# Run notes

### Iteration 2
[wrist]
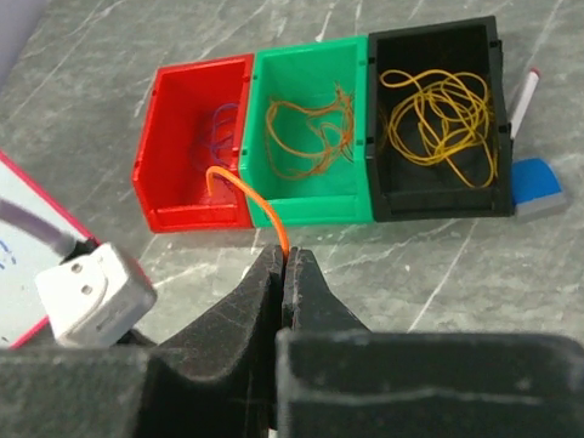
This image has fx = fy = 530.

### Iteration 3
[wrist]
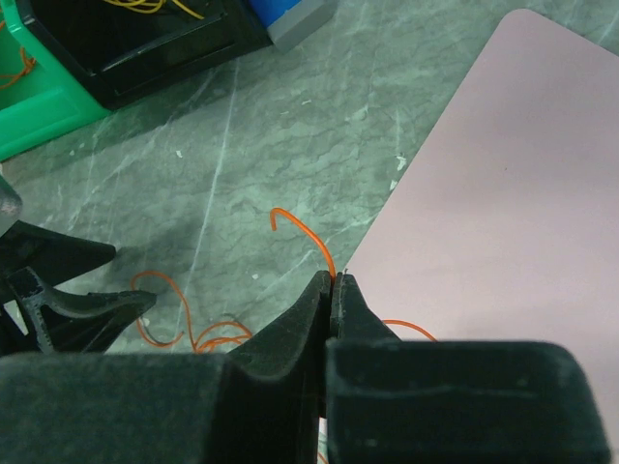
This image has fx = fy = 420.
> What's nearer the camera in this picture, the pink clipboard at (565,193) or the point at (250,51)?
pink clipboard at (565,193)
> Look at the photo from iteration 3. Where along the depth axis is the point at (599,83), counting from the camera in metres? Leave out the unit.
0.240
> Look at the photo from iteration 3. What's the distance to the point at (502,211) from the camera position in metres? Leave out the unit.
0.259
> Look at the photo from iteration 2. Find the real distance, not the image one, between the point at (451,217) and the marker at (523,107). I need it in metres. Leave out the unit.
0.142
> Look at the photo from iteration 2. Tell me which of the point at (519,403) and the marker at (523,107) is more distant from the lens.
marker at (523,107)
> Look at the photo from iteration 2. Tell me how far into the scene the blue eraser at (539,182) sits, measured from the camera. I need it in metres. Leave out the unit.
0.458
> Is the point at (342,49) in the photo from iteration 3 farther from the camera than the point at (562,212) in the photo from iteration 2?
No
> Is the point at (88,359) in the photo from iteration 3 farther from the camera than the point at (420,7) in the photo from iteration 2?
No
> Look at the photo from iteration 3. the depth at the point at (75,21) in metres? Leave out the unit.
0.289
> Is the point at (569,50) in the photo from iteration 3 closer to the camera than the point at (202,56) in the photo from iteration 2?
Yes
